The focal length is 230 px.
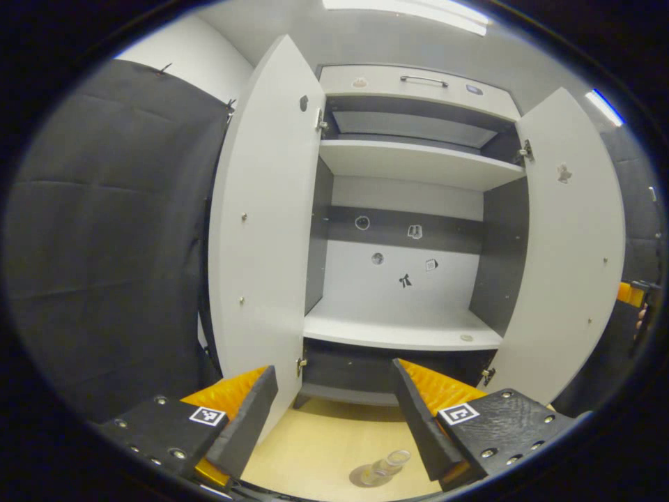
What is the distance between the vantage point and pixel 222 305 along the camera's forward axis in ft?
0.661

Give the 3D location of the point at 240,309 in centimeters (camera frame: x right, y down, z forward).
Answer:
(-10.9, 7.7, 23.2)

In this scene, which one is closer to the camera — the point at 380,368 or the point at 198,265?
the point at 380,368

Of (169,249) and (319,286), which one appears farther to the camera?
(169,249)

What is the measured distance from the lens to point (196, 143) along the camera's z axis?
2.724ft

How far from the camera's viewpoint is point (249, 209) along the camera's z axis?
0.233 m

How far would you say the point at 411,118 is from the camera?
48.8 cm

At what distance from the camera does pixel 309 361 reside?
600 millimetres

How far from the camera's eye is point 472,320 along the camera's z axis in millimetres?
549

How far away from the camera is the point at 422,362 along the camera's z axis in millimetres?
592

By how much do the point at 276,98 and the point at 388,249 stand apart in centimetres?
58.1

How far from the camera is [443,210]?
25.70 inches

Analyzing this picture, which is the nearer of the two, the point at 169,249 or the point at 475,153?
the point at 475,153

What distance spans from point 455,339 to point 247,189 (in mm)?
538

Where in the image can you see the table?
(318,446)

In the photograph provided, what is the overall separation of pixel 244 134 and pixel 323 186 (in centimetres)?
40.0

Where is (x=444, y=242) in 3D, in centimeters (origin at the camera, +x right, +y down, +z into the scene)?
(35.7, -3.3, 65.7)

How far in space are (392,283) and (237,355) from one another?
1.855ft
